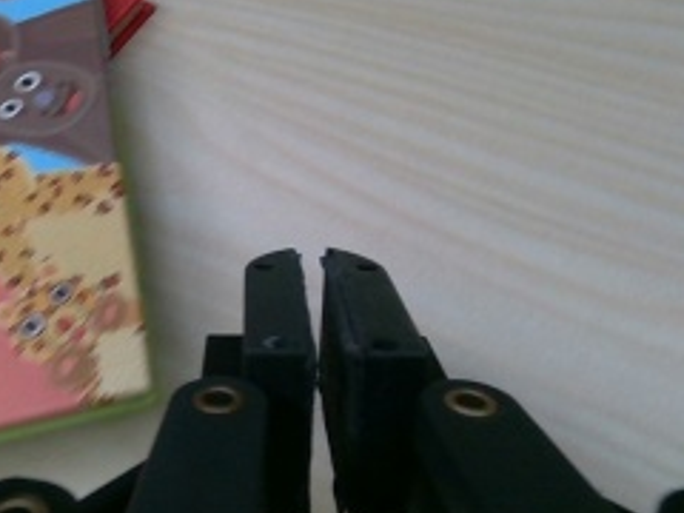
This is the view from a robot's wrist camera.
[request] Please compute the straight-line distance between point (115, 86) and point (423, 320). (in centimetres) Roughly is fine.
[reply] 12
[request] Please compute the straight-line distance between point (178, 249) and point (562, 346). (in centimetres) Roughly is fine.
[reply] 10
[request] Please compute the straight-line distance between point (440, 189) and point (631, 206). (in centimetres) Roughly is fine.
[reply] 5
